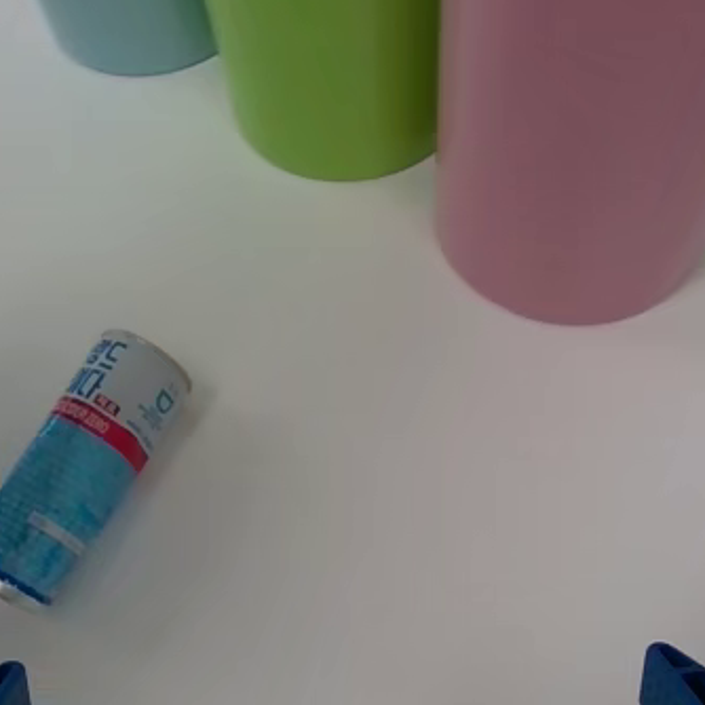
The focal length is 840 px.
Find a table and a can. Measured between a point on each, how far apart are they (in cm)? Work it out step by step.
Table: pixel (427, 608), depth: about 37.7 cm
Can: pixel (72, 467), depth: about 37.0 cm
Difference across the image: about 17.1 cm
Depth difference = 37.7 - 37.0 = 0.7 cm
Straight-line distance = sqrt(difference across the image^2 + depth difference^2) = sqrt(17.1^2 + 0.7^2) = 17.1 cm
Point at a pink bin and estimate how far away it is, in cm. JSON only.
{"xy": [623, 58], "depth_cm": 29.3}
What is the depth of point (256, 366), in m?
0.44
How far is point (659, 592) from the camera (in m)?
0.37
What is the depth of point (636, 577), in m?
0.38
